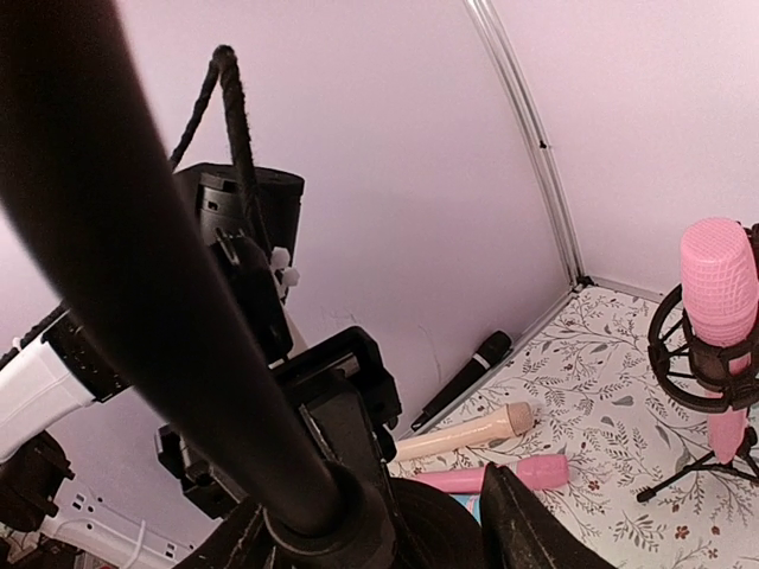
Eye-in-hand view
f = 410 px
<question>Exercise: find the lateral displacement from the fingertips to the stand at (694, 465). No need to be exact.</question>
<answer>33 centimeters to the right</answer>
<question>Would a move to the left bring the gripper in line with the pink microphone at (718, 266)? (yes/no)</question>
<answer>No</answer>
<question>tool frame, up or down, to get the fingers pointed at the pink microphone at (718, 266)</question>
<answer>Up</answer>
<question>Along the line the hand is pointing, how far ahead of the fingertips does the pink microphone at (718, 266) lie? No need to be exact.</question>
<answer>6 centimeters</answer>
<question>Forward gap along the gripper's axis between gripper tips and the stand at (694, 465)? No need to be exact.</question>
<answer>13 centimeters</answer>
